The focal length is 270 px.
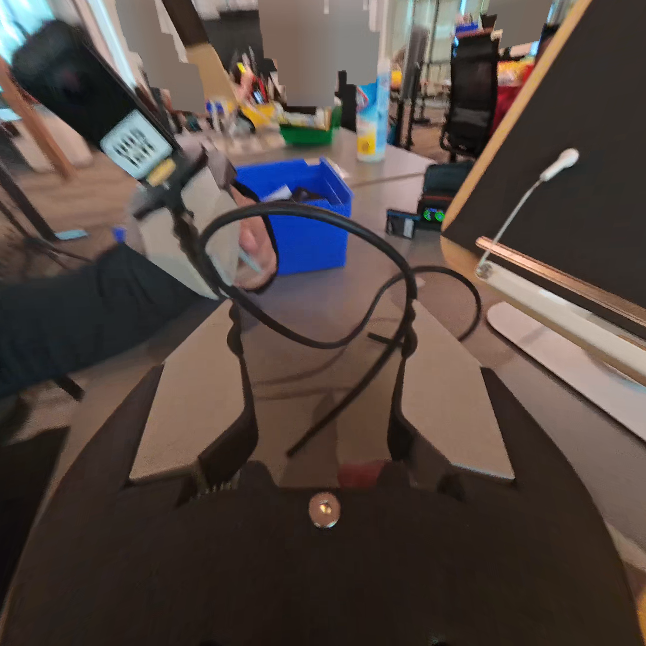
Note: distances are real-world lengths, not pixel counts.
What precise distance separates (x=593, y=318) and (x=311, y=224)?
0.914 feet

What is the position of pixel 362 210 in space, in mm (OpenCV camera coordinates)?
(81, -228, 550)

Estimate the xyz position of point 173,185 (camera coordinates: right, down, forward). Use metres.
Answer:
(-0.105, -0.097, 0.191)

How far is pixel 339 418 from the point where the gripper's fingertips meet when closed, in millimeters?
126

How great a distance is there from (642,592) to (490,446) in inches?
7.61

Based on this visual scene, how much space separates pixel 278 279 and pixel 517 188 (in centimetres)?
28.6

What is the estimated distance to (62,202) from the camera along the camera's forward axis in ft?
10.568

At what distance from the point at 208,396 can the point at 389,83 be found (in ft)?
2.952

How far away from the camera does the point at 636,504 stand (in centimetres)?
17.4

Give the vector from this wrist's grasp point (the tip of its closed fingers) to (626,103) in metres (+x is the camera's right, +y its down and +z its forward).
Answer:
(0.191, -0.123, 0.018)

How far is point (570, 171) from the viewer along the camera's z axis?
0.189 metres

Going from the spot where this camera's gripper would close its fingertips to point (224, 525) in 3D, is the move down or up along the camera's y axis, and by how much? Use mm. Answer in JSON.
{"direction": "down", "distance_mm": 50}

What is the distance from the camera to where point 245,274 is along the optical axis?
23.9 centimetres

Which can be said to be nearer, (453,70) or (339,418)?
(339,418)

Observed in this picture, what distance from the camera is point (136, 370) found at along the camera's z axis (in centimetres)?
28.5

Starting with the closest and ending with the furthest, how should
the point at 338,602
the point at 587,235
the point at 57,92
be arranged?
the point at 338,602 < the point at 57,92 < the point at 587,235

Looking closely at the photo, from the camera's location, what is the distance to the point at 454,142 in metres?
2.302

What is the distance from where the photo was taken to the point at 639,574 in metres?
0.151

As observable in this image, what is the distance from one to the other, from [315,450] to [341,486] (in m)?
0.032

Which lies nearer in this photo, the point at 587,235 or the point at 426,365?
the point at 426,365

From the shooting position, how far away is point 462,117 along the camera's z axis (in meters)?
2.149

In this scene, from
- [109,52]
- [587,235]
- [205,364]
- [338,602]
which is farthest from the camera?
[109,52]

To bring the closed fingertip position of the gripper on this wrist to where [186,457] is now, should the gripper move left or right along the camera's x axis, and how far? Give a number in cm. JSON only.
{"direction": "left", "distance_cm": 3.1}

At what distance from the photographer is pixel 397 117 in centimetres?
378.5

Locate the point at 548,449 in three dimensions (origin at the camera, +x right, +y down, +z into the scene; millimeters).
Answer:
(53, 30, 64)

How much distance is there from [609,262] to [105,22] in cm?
685.4

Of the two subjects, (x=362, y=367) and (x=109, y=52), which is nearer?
(x=362, y=367)
